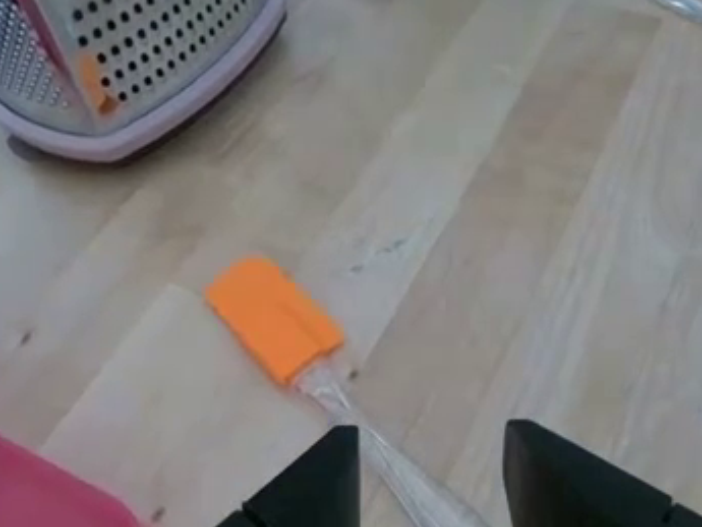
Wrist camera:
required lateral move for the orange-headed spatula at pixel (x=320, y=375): left
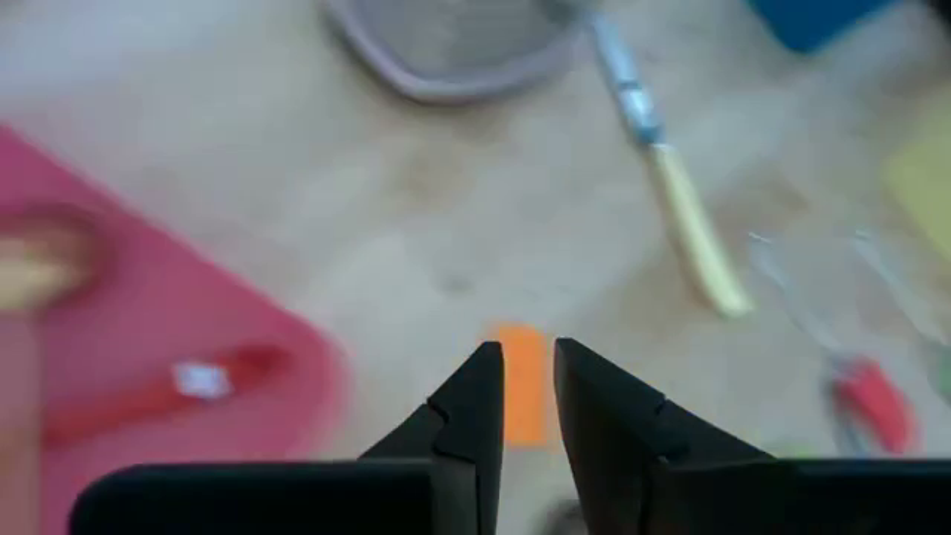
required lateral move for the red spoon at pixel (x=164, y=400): left
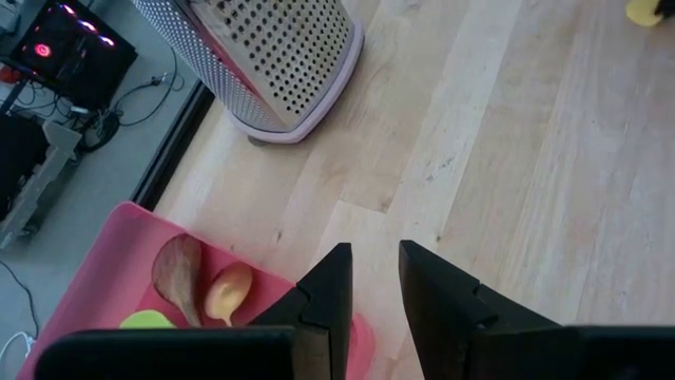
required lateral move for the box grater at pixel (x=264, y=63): left
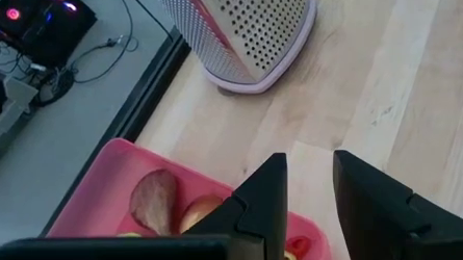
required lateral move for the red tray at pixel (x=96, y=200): left
